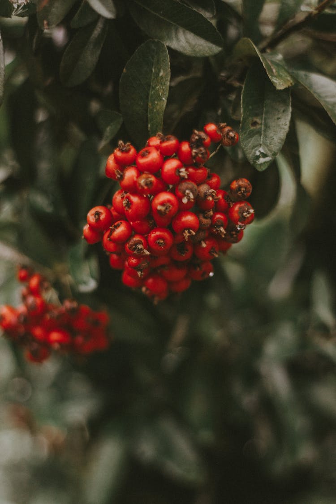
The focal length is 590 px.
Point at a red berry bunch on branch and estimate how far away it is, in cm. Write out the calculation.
Position in the image: (169, 212)
Endpoints: (125, 285), (222, 124)
Size in pixels = sqrt((222 - 125)^2 + (285 - 124)^2) = 188 px
Real size: about 5.1 cm
Distance from the camera = focal length * real size / size in pixels = 590 * 5.1 / 188 = 16.0 cm
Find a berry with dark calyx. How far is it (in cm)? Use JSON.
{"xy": [185, 224], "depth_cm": 15.9}
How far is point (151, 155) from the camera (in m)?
0.16
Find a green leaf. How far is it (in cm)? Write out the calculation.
Position in the image: (263, 118)
Endpoints: (260, 64), (263, 169)
Size in pixels = sqrt((263 - 260)^2 + (169 - 64)^2) = 105 px
Real size: about 2.9 cm
Distance from the camera = focal length * real size / size in pixels = 590 * 2.9 / 105 = 16.3 cm
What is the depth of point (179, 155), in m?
0.16
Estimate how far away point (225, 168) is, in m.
0.21
